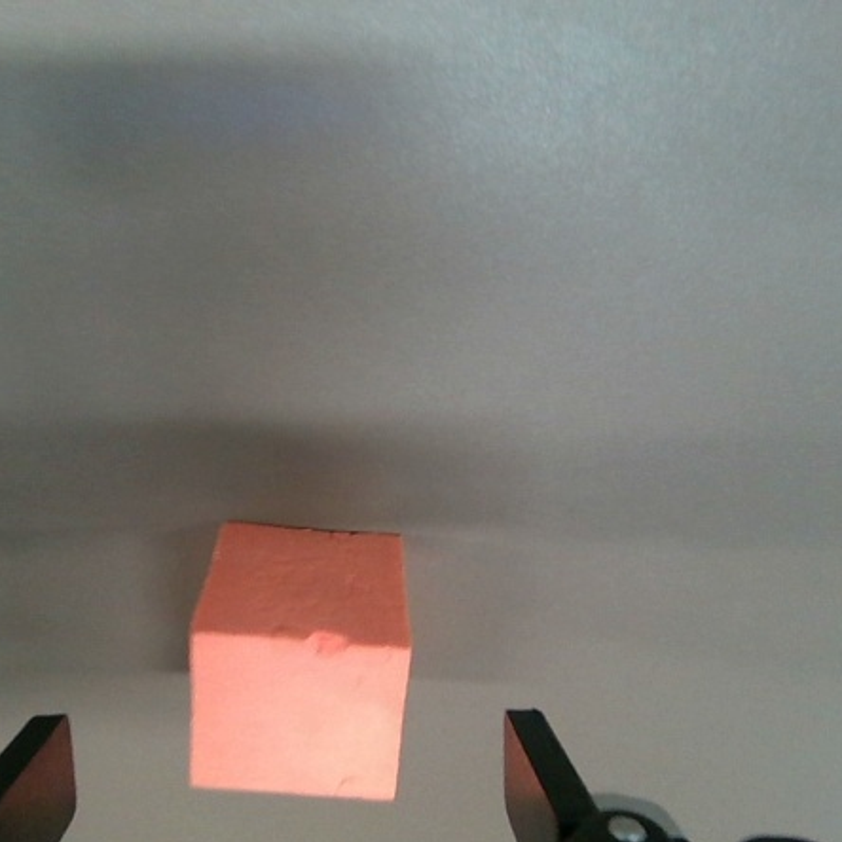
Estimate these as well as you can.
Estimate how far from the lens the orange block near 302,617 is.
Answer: Roughly 8.2 in.
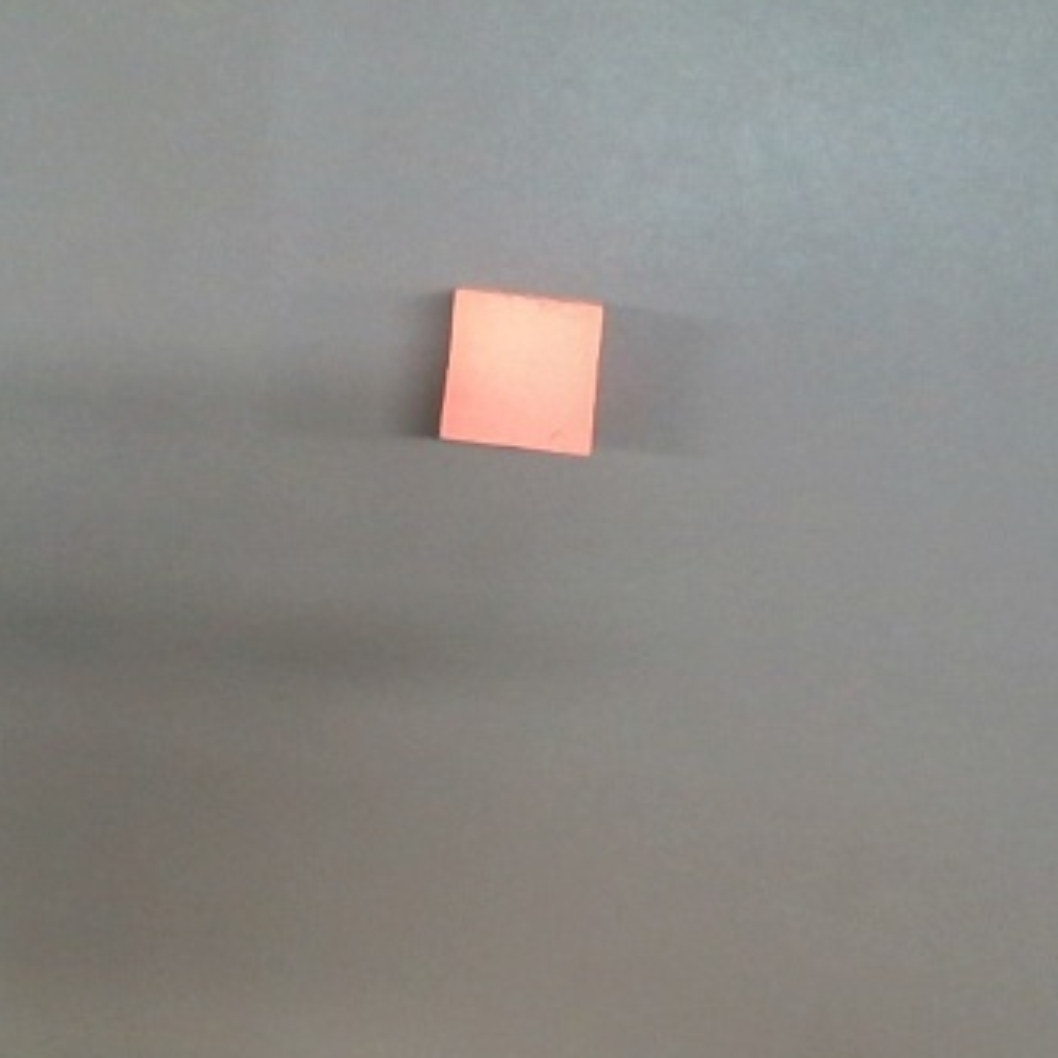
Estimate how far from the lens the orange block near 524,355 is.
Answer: Roughly 19.6 in.
